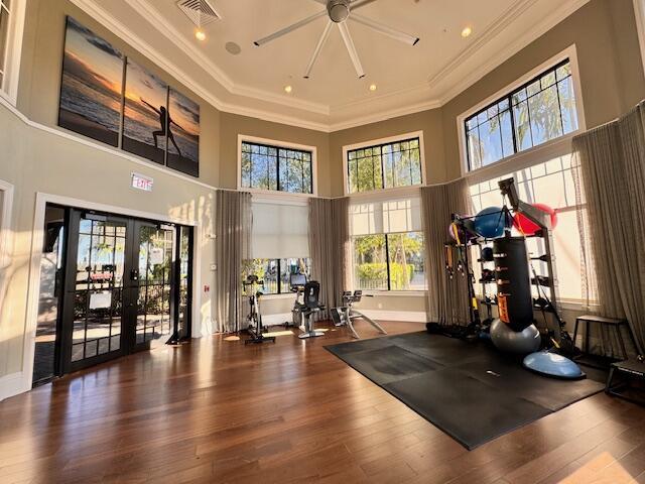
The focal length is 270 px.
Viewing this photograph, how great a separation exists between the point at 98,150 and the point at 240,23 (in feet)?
10.2

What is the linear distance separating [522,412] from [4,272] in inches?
221

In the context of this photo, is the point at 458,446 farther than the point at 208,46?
No

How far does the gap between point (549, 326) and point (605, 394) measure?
6.09ft

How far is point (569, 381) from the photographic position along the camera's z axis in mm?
3168

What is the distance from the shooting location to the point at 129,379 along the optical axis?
350cm

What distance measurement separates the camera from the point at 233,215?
6.25 metres

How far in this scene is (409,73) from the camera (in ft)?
19.5

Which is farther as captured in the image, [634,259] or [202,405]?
[634,259]

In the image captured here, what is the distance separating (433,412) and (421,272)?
14.0ft

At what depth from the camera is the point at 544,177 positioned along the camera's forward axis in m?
4.66

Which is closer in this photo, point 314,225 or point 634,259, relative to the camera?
point 634,259

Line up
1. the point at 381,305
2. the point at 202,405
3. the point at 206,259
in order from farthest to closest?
the point at 381,305
the point at 206,259
the point at 202,405

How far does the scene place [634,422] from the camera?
2.34 m

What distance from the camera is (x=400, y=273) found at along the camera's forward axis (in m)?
6.79

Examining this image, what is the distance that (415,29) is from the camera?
489cm

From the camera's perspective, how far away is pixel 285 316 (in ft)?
22.1

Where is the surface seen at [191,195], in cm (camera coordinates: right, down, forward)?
(-271, -97, 563)

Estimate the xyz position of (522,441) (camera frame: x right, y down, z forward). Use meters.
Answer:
(1.59, 1.59, 2.16)

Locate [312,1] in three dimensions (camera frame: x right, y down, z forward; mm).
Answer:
(-151, -3784, 4273)

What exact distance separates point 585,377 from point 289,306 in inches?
211

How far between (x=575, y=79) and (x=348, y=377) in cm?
559

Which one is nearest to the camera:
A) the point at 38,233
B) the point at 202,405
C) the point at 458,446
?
the point at 458,446
